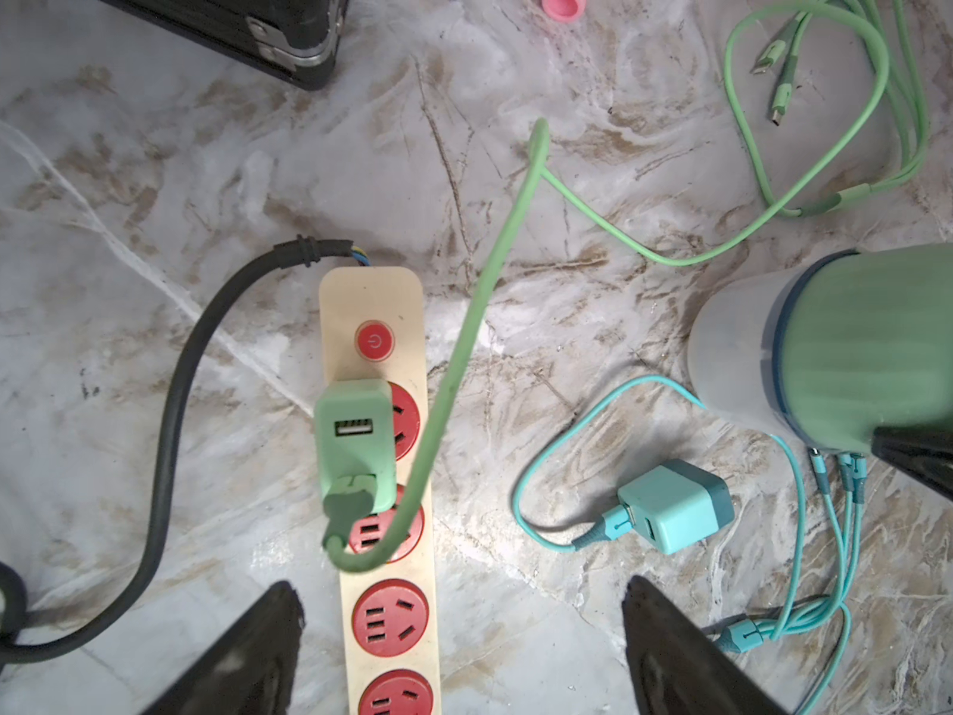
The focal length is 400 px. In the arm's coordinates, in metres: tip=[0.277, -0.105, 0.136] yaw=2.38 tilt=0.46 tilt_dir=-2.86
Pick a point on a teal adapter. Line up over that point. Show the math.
Teal adapter: at (676, 500)
Spot straight below the gripper: (411, 469)
Offset right in the image ≈ 0.143 m
Offset up in the image ≈ -0.025 m
Image right, in the arm's axes = (cos(yaw), sin(yaw)) = (cos(2.38), sin(2.38)) = (-0.724, 0.690)
Image up, in the arm's axes = (-sin(yaw), cos(yaw)) = (-0.690, -0.724)
Move = offset right × image right + offset up × image up = 0.143 × (-0.724, 0.690) + (-0.025) × (-0.690, -0.724) = (-0.086, 0.117) m
Target = tip + move = (0.277, -0.105) + (-0.086, 0.117) = (0.191, 0.012) m
Distance to move = √((-0.086)² + 0.117²) = 0.145 m
Lined up already (within 0.02 m)? 0.145 ≥ 0.02, so no
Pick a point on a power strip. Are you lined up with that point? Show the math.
Power strip: at (370, 299)
Spot straight below the gripper: (411, 469)
Offset right in the image ≈ -0.018 m
Offset up in the image ≈ 0.074 m
Image right, in the arm's axes = (cos(yaw), sin(yaw)) = (cos(2.38), sin(2.38)) = (-0.724, 0.690)
Image up, in the arm's axes = (-sin(yaw), cos(yaw)) = (-0.690, -0.724)
Move = offset right × image right + offset up × image up = -0.018 × (-0.724, 0.690) + 0.074 × (-0.690, -0.724) = (-0.038, -0.066) m
Target = tip + move = (0.277, -0.105) + (-0.038, -0.066) = (0.239, -0.171) m
Distance to move = √((-0.038)² + (-0.066)²) = 0.076 m
Lined up (within 0.02 m)? 0.076 ≥ 0.02, so no
